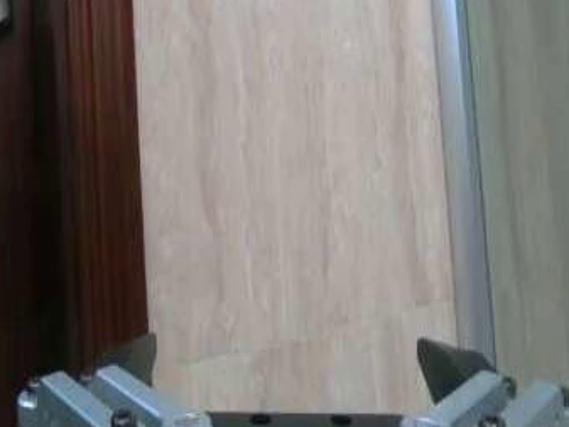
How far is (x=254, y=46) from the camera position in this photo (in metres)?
0.66

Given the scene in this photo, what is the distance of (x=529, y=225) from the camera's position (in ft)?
2.64

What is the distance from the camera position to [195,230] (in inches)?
23.88

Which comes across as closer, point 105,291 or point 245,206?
point 105,291

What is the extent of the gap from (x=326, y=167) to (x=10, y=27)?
39.9 cm

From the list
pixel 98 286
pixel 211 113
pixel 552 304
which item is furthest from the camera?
pixel 552 304

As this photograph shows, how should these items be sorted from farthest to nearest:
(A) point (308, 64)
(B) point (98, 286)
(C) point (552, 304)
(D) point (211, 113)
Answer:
1. (C) point (552, 304)
2. (A) point (308, 64)
3. (D) point (211, 113)
4. (B) point (98, 286)

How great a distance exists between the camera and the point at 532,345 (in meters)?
0.81

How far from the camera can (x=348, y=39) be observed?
756mm

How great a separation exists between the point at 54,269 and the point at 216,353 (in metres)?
0.19

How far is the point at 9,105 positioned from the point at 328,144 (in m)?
0.39

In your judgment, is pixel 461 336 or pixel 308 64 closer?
pixel 308 64

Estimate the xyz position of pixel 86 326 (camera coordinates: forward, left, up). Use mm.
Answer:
(525, 191, -81)

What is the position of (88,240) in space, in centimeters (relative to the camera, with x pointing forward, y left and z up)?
(52.8, 19.2, -1.9)

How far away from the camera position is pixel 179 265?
0.59m

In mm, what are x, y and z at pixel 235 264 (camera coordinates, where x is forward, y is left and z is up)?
(634, 57, -43)

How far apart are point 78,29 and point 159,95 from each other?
0.327ft

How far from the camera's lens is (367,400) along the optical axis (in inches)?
28.91

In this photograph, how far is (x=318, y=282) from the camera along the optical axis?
0.70 meters

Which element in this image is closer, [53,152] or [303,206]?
[53,152]

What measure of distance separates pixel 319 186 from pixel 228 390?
0.23 m

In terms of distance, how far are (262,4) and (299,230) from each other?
0.712ft

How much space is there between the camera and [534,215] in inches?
31.89
